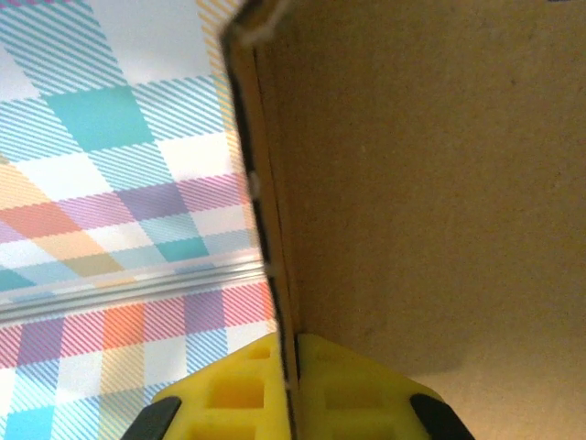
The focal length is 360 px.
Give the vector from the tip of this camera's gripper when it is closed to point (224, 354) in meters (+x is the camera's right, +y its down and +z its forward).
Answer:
(-0.135, 0.242, 0.656)

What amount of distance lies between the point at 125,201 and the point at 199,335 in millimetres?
358

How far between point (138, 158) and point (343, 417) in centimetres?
47.4

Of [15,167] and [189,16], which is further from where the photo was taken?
[15,167]

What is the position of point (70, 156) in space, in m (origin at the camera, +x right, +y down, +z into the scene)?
(-0.271, -0.081, 0.444)

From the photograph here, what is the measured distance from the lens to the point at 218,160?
0.503 m

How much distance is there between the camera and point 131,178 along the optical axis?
19.72 inches

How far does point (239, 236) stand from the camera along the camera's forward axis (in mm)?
709

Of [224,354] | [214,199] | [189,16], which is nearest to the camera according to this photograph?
[189,16]

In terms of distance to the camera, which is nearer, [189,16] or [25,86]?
[189,16]

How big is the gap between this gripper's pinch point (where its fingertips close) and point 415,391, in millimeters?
36

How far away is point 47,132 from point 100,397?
1.817 ft

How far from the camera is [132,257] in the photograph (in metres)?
0.698

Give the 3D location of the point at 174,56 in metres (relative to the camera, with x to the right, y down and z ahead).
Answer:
(-0.114, -0.164, 0.355)

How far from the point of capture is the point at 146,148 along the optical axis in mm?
459

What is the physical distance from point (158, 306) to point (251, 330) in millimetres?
215

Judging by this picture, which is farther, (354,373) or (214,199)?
(214,199)

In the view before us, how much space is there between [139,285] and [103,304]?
9.2 centimetres

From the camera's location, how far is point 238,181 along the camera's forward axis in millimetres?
553

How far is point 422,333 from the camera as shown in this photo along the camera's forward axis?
5.16 inches

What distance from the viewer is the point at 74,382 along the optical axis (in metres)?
0.724

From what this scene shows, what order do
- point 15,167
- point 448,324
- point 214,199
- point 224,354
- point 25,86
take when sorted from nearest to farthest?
point 448,324 < point 25,86 < point 15,167 < point 214,199 < point 224,354

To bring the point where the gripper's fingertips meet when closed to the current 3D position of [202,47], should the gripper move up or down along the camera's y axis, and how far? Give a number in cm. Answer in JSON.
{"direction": "up", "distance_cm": 20.6}

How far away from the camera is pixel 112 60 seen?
34.7cm

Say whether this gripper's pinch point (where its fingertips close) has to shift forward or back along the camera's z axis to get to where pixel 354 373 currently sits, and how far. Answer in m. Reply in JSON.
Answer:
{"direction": "back", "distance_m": 0.021}

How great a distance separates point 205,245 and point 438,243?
637mm

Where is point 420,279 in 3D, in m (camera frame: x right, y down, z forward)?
(0.044, 0.019, 0.120)
